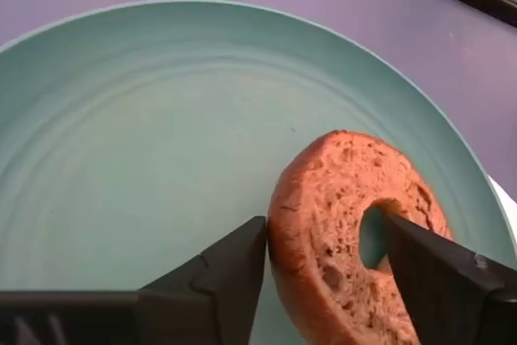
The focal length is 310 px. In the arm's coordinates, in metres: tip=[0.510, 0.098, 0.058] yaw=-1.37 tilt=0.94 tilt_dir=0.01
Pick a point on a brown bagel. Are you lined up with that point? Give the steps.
Brown bagel: at (347, 243)
Where the gripper would land if lowered straight down: (325, 225)
Offset right in the image: about 0.005 m
Offset up in the image: about -0.008 m
Image right, in the arm's axes = (cos(yaw), sin(yaw)) = (cos(-1.37), sin(-1.37)) = (0.199, -0.980)
Image up, in the arm's axes = (-sin(yaw), cos(yaw)) = (0.980, 0.199)
Move = offset right * image right + offset up * image up = 0.005 * (0.199, -0.980) + (-0.008) * (0.980, 0.199) = (-0.007, -0.006) m
Goal = tip + move = (0.510, 0.098) + (-0.007, -0.006) = (0.503, 0.092) m
Length of the move = sqrt((-0.007)^2 + (-0.006)^2) = 0.009 m
Lined up (within 0.02 m)? 0.009 < 0.02, so yes
